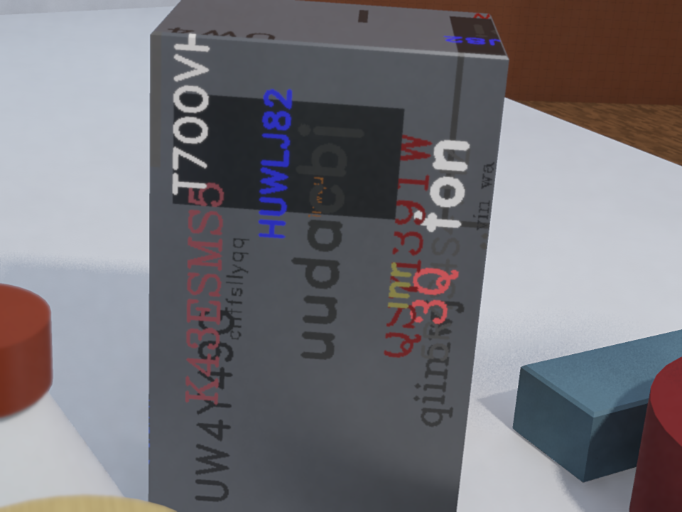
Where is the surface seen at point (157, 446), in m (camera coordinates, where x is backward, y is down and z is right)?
(-0.379, 0.059, -0.057)

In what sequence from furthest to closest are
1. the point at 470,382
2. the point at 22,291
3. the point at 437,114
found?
1. the point at 470,382
2. the point at 437,114
3. the point at 22,291

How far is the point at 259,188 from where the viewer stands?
346mm

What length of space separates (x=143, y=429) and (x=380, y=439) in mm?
117

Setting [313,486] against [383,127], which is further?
[313,486]

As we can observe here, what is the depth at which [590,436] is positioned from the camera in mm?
429

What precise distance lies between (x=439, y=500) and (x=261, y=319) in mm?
83

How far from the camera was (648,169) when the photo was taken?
0.800 meters

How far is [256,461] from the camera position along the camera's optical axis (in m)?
0.379

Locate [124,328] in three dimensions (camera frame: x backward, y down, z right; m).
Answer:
(-0.531, 0.032, -0.095)

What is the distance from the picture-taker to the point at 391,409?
371 mm

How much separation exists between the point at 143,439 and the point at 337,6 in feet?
0.574

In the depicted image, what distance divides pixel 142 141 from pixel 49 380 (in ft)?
1.924

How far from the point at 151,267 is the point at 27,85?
1.917 feet

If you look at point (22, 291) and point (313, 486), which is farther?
point (313, 486)

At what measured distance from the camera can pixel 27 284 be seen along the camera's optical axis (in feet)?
1.865

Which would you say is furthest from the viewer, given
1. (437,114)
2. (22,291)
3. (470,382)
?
(470,382)

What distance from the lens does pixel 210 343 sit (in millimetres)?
365

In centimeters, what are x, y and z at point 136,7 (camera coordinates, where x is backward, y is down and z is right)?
(-119.4, -24.4, -20.2)

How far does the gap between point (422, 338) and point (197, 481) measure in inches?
3.40

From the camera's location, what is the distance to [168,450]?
37.9 centimetres

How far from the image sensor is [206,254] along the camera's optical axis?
1.161ft
